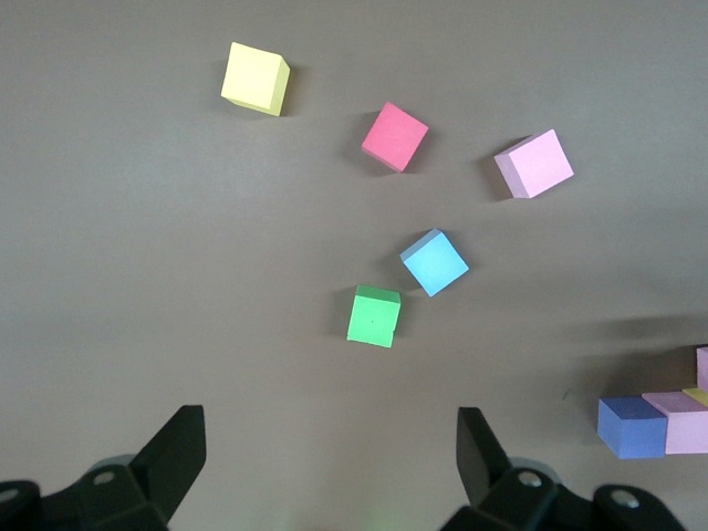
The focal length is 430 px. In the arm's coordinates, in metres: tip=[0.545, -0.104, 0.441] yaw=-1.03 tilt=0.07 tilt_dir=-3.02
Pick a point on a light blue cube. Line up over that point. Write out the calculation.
Light blue cube: pixel (431, 259)
Spot straight below the gripper: (359, 265)
Offset right in the image ≈ 0.093 m
Offset up in the image ≈ 0.015 m
Image right, in the arm's axes = (cos(yaw), sin(yaw)) = (cos(-1.03), sin(-1.03)) = (0.515, -0.857)
Image up, in the arm's axes = (-sin(yaw), cos(yaw)) = (0.857, 0.515)
Move = offset right · image right + offset up · image up = 0.093 · (0.515, -0.857) + 0.015 · (0.857, 0.515) = (0.061, -0.072) m
Target = tip + move = (0.545, -0.104) + (0.061, -0.072) = (0.606, -0.176) m
Distance to move = √(0.061² + (-0.072)²) = 0.094 m
Lined up already (within 0.02 m)? 0.094 ≥ 0.02, so no
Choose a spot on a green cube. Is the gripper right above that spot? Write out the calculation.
Green cube: pixel (377, 306)
Spot straight below the gripper: (359, 265)
Offset right in the image ≈ 0.024 m
Offset up in the image ≈ -0.045 m
Image right, in the arm's axes = (cos(yaw), sin(yaw)) = (cos(-1.03), sin(-1.03)) = (0.515, -0.857)
Image up, in the arm's axes = (-sin(yaw), cos(yaw)) = (0.857, 0.515)
Move = offset right · image right + offset up · image up = 0.024 · (0.515, -0.857) + (-0.045) · (0.857, 0.515) = (-0.026, -0.044) m
Target = tip + move = (0.545, -0.104) + (-0.026, -0.044) = (0.519, -0.148) m
Distance to move = √((-0.026)² + (-0.044)²) = 0.051 m
Lined up (within 0.02 m)? 0.051 ≥ 0.02, so no
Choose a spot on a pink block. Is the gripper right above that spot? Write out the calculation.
Pink block: pixel (394, 137)
Spot straight below the gripper: (359, 265)
Offset right in the image ≈ 0.048 m
Offset up in the image ≈ 0.165 m
Image right, in the arm's axes = (cos(yaw), sin(yaw)) = (cos(-1.03), sin(-1.03)) = (0.515, -0.857)
Image up, in the arm's axes = (-sin(yaw), cos(yaw)) = (0.857, 0.515)
Move = offset right · image right + offset up · image up = 0.048 · (0.515, -0.857) + 0.165 · (0.857, 0.515) = (0.166, 0.044) m
Target = tip + move = (0.545, -0.104) + (0.166, 0.044) = (0.711, -0.060) m
Distance to move = √(0.166² + 0.044²) = 0.172 m
Lined up (within 0.02 m)? 0.172 ≥ 0.02, so no
